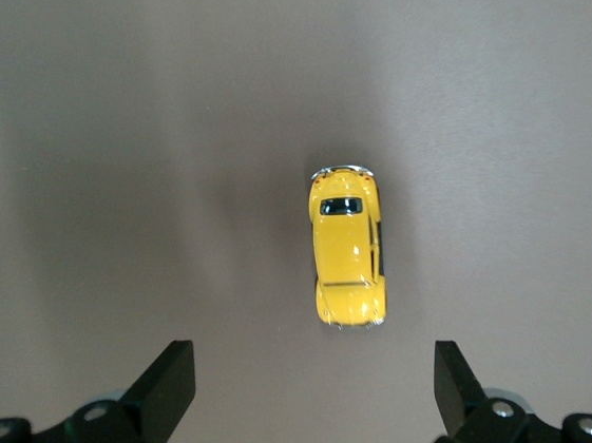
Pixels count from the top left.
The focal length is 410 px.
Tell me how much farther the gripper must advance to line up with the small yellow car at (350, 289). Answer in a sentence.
For the fingertips to be even with the small yellow car at (350, 289), the arm must advance 9.1 cm.
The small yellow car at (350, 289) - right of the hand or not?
Yes
